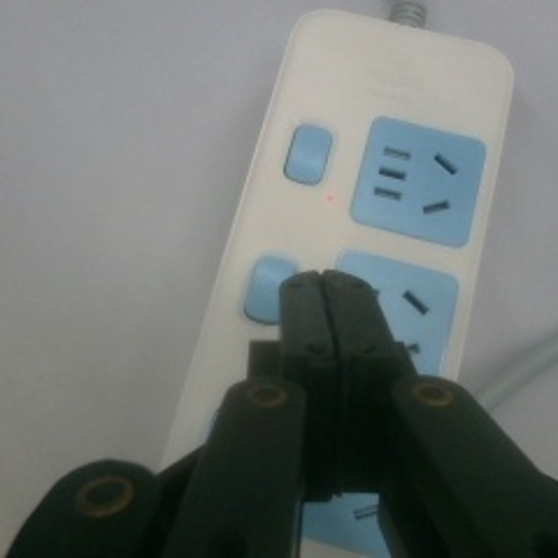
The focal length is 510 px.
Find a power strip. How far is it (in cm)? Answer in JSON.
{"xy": [366, 219], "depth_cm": 14.5}
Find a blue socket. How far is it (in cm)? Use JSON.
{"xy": [401, 308], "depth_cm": 14.0}
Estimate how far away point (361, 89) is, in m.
0.153
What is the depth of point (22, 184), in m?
0.179
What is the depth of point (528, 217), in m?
0.175
